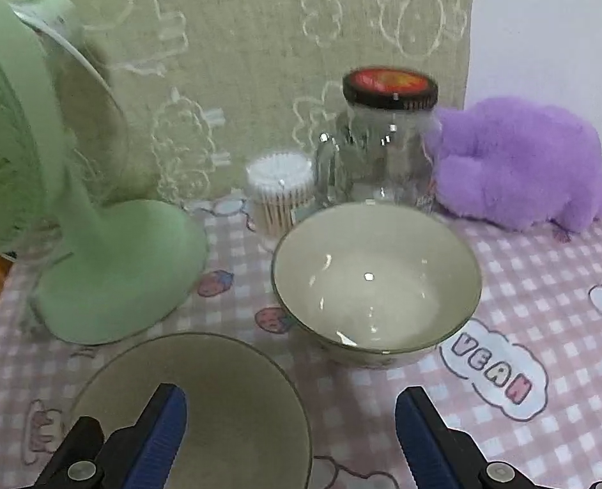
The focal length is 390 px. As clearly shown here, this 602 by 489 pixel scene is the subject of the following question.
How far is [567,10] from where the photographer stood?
29.1 centimetres

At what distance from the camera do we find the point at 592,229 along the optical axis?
349 millimetres

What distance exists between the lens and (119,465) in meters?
0.069

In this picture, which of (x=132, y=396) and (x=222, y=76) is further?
(x=222, y=76)

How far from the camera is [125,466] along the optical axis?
6.9cm

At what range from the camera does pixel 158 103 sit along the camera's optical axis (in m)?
0.338

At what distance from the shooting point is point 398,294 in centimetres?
26.5

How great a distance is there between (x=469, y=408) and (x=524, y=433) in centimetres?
4.4

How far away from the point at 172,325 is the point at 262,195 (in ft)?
0.400

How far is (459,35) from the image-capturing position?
32.0 cm

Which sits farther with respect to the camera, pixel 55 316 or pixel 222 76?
pixel 222 76

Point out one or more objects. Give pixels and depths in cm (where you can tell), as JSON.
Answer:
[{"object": "purple plush", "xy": [524, 167], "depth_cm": 31.8}, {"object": "glass jar", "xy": [386, 135]}, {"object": "cotton swab tub", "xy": [280, 190], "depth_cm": 29.6}]

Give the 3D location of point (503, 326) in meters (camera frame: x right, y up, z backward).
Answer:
(0.156, -0.059, -0.269)

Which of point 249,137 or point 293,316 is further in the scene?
point 249,137

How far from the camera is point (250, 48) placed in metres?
0.317

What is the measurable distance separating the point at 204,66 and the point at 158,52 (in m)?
0.044

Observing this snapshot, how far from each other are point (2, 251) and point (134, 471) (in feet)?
0.692

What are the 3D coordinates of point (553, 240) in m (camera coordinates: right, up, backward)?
(0.253, 0.011, -0.337)
